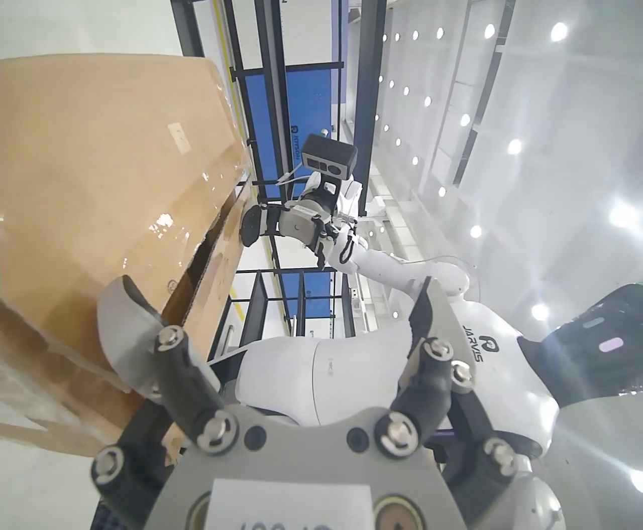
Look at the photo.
For this image, determine the depth of the box seen at column 100, row 150. Report lengths in centimetres.
=> ~12 centimeters
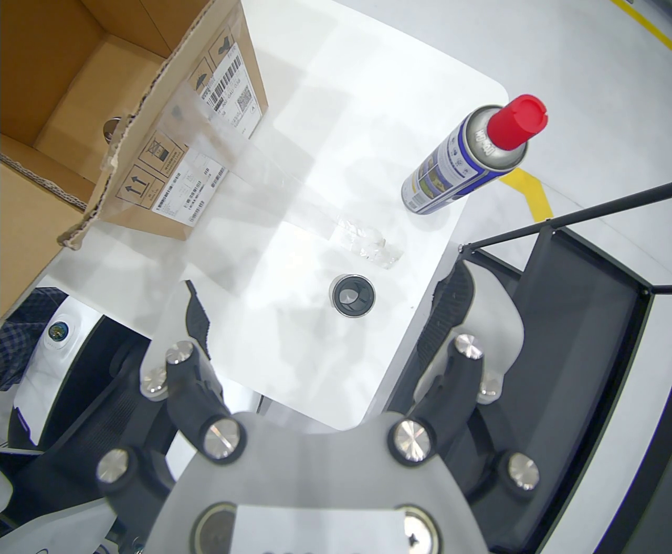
For this image, determine the depth of the small dark cup seen at column 353, row 297. Report lengths in centimetres.
=> ~32 centimeters
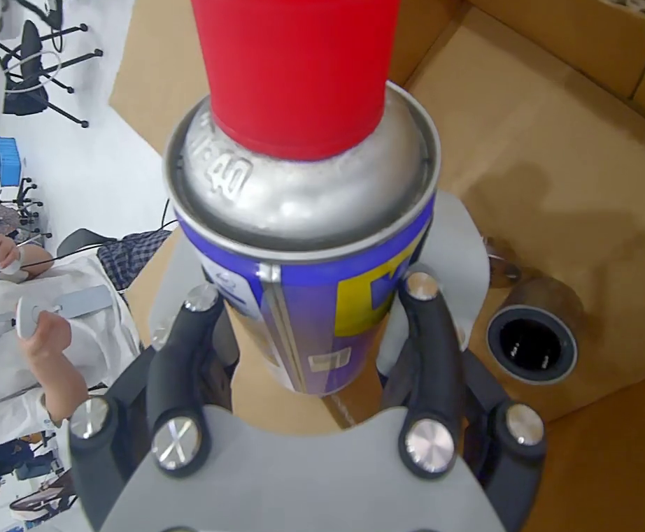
For this image, determine the depth of the spot at column 443, row 389. Report lengths in centimetres.
=> ~7 centimeters
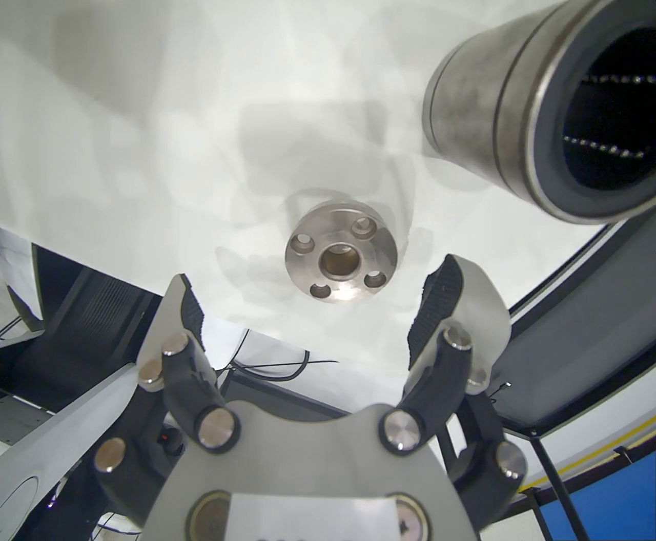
For this image, determine the depth of the spot at column 501, row 251. Report lengths in centimetres.
=> ~13 centimeters
